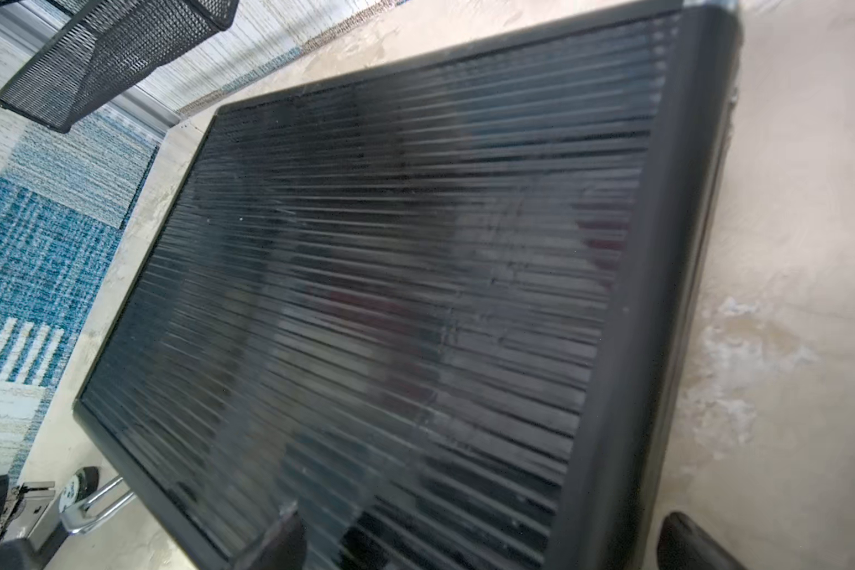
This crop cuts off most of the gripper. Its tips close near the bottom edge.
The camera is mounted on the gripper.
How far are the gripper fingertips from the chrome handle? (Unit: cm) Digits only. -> 24
